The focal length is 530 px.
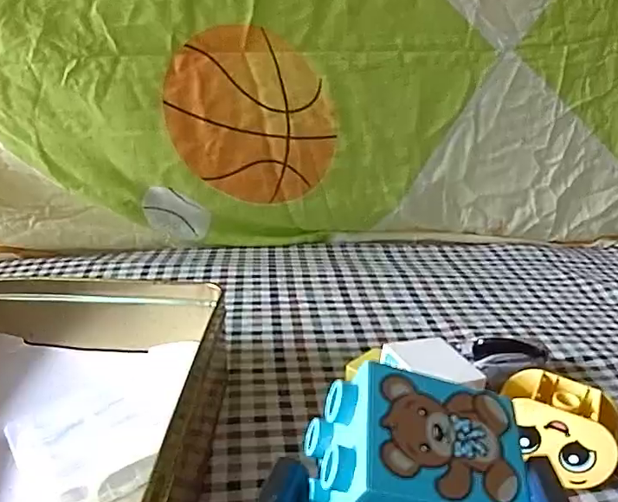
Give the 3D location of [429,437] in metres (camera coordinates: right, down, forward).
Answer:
(0.023, 0.036, 0.097)

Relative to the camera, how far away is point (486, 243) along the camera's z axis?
53.8cm

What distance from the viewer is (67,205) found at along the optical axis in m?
0.461

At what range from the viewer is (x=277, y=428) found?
0.250 meters

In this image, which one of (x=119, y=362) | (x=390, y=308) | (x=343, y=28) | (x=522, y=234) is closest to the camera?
(x=119, y=362)

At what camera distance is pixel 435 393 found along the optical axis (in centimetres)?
10.5

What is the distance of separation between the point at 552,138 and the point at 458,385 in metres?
0.478

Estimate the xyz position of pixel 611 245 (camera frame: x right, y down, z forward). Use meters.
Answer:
(0.353, -0.016, 0.552)

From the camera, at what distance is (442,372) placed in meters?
0.211

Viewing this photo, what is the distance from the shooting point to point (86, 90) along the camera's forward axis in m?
0.410

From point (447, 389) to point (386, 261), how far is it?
378 millimetres

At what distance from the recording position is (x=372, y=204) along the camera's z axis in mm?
498

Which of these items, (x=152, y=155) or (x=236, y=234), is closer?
(x=152, y=155)

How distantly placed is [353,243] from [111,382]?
11.84 inches

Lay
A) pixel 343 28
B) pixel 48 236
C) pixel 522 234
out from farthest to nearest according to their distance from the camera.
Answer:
pixel 522 234, pixel 48 236, pixel 343 28

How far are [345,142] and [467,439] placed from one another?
0.395 meters

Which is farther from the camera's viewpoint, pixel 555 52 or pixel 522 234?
pixel 522 234

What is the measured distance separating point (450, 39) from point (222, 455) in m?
0.405

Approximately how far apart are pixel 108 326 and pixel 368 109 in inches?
11.42

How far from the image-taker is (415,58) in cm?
45.6

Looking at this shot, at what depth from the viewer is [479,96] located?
1.572 feet

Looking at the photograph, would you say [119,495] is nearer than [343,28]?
Yes

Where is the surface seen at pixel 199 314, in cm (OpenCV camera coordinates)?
(-6.2, 3.4, 29.3)
